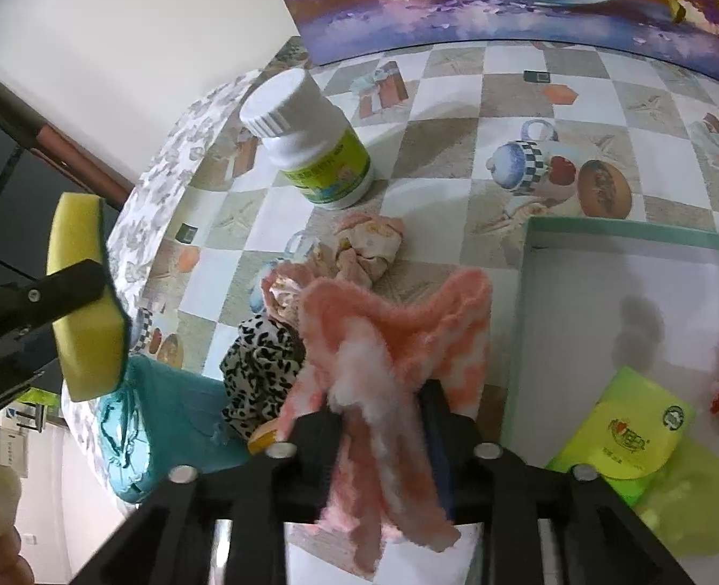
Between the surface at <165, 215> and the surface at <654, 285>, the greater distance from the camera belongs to the surface at <165, 215>.
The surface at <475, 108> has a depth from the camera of 23 centimeters.
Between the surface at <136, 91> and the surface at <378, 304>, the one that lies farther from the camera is the surface at <136, 91>.
